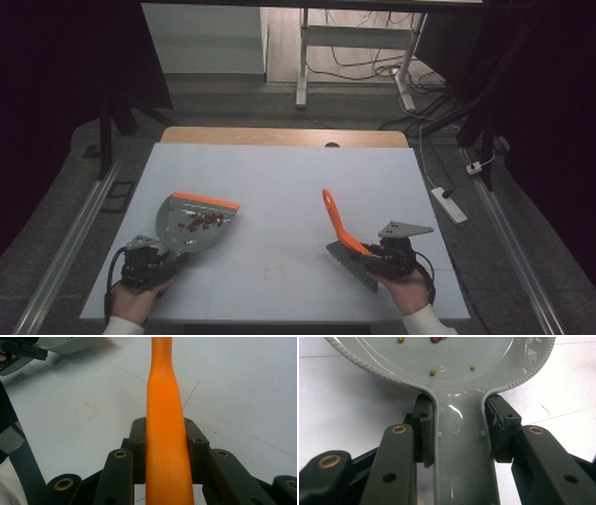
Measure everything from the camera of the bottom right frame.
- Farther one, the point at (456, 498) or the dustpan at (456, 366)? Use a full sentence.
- Between the point at (456, 498) and the dustpan at (456, 366), the object deeper in the scene is the dustpan at (456, 366).
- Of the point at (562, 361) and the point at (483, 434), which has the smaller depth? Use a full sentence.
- The nearer to the camera, of the point at (562, 361) and the point at (483, 434), is the point at (483, 434).
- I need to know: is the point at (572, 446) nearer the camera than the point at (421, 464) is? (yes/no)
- No
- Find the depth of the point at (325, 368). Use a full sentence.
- From the viewpoint of this photo, the point at (325, 368) is 12.5 centimeters away.
